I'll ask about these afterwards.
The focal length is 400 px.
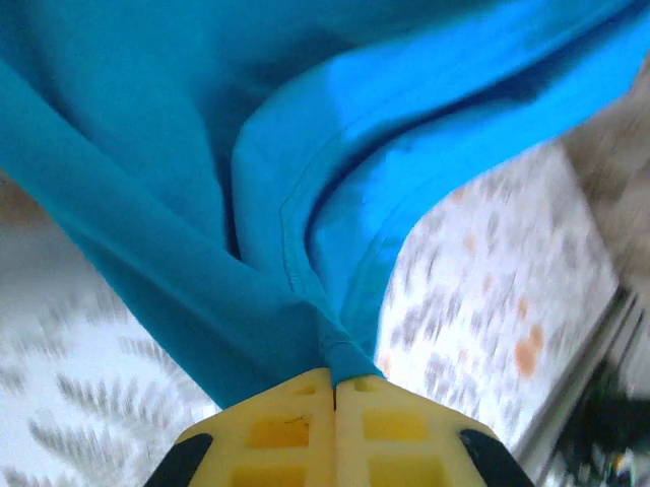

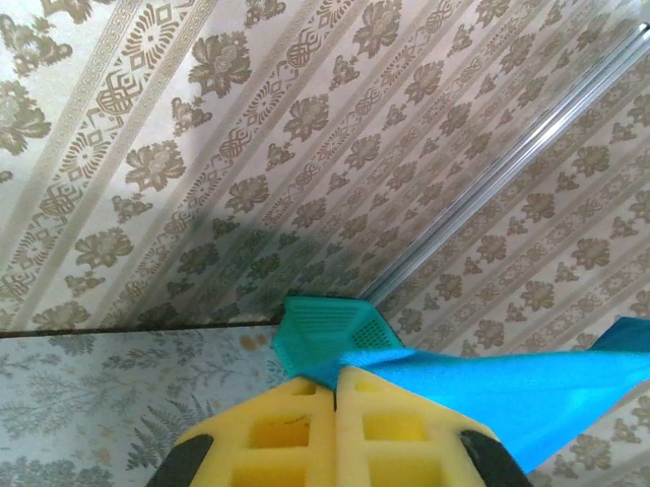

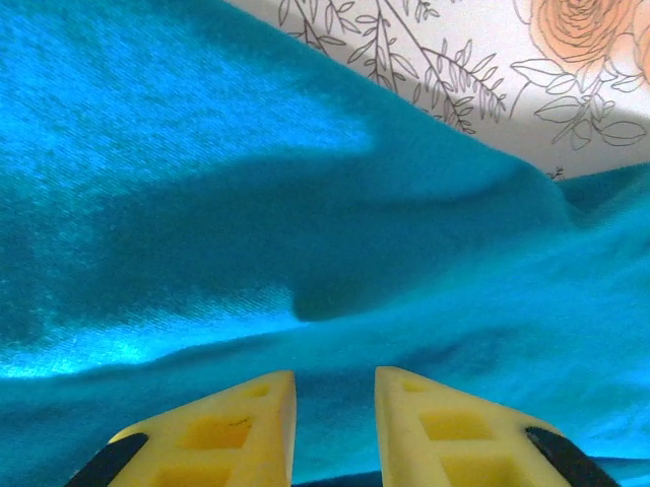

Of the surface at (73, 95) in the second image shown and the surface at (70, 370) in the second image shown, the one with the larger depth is the surface at (70, 370) in the second image shown.
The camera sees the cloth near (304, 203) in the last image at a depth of 94 millimetres.
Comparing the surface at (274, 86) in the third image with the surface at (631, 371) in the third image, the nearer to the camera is the surface at (274, 86) in the third image.
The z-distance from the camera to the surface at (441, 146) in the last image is 94 millimetres.
